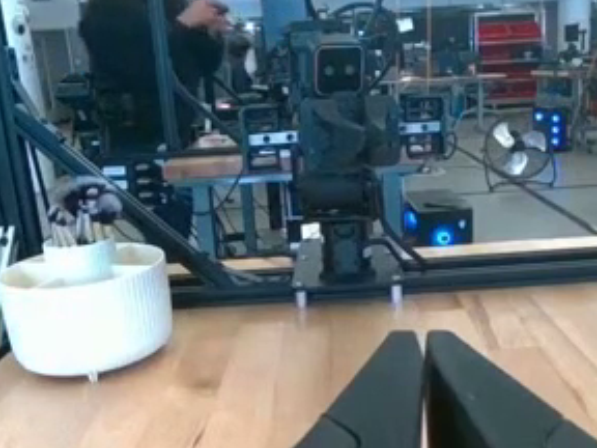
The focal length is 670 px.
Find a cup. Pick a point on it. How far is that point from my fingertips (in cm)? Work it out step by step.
Where the fingertips would meet: pixel (421, 376), depth: about 10.9 cm
Cup: pixel (88, 310), depth: about 56.8 cm
Forward = object depth - fingertip depth = 56.8 - 10.9 = 45.9 cm
Right of the fingertips: about -23.7 cm
Down from the fingertips: about 2.2 cm
Distance = sqrt(forward^2 + right^2 + down^2) = sqrt(45.9^2 + (-23.7)^2 + 2.2^2) = 51.7 cm
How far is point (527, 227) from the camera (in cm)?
317.8
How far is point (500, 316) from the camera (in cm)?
69.0
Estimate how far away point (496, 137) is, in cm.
391.7
